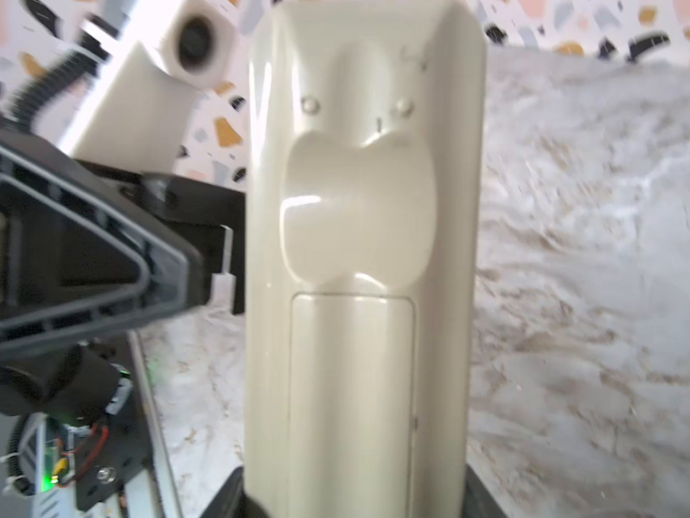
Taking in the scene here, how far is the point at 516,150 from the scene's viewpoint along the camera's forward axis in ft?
1.486

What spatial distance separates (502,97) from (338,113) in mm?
556

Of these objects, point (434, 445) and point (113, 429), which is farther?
point (113, 429)

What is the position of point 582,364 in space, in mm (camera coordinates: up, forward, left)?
(-75, 272, -179)

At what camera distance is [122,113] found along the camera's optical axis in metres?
0.159

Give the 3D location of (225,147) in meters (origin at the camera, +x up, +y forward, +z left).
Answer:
(0.184, 0.665, 0.213)

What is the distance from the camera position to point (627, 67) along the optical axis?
493 mm

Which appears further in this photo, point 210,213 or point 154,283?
point 210,213

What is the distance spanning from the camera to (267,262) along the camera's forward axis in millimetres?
71

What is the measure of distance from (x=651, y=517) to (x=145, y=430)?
1.314ft

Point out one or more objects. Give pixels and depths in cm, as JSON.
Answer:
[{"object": "battery cover", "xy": [351, 404], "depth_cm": 6.7}]

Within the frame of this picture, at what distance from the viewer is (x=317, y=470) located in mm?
68

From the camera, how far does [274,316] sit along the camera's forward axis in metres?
0.071

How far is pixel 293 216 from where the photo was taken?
6.9 cm

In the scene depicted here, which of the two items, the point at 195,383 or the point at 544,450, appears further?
the point at 195,383

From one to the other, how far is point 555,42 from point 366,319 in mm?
717

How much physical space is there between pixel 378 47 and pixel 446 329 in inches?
1.98

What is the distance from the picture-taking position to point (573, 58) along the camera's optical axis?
54.6 cm
